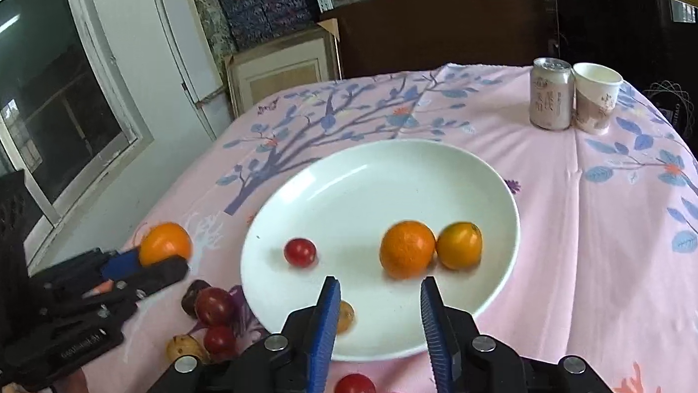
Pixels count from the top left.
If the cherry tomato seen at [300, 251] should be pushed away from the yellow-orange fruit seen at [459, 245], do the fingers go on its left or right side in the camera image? Right.
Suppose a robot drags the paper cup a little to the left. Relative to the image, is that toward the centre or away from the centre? Toward the centre.
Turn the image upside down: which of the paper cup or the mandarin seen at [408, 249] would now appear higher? The mandarin.
